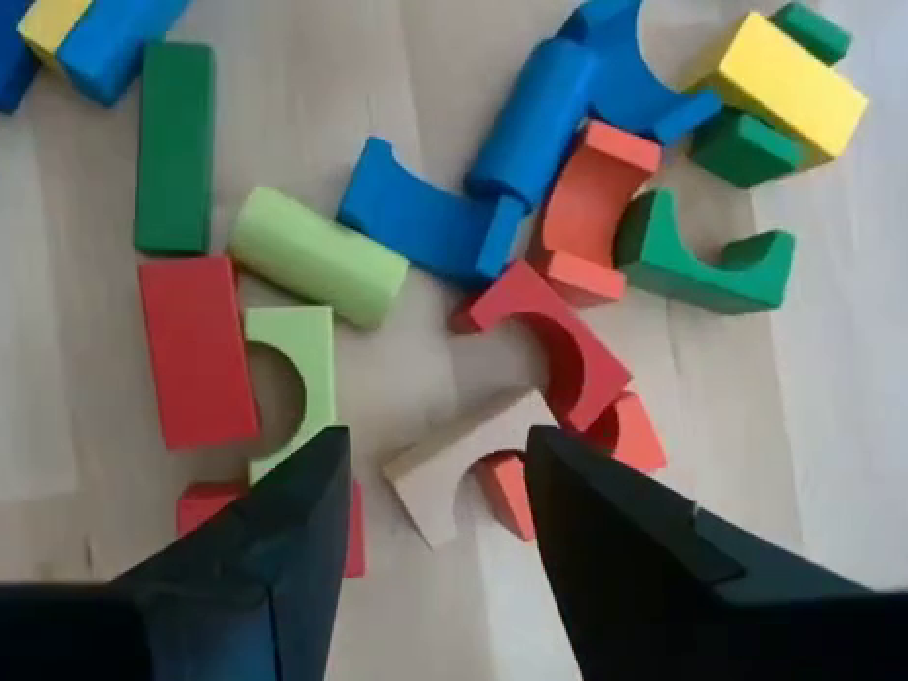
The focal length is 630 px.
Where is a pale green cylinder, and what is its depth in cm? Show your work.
Pixel: (291, 244)
Endpoints: (239, 217), (394, 299)
Apparent size = sqrt((394 - 239)^2 + (299 - 217)^2) = 175 px
True size ≈ 5.9 cm
Depth = focal length * true size / apparent size = 630 * 5.9 / 175 = 21.2 cm
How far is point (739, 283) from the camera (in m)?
0.23
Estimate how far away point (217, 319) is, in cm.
20.5
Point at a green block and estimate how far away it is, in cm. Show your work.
Pixel: (739, 285)
Endpoints: (619, 227), (785, 285)
Apparent size = sqrt((785 - 619)^2 + (285 - 227)^2) = 176 px
True size ≈ 6.5 cm
Depth = focal length * true size / apparent size = 630 * 6.5 / 176 = 23.3 cm
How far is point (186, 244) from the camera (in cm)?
21.9
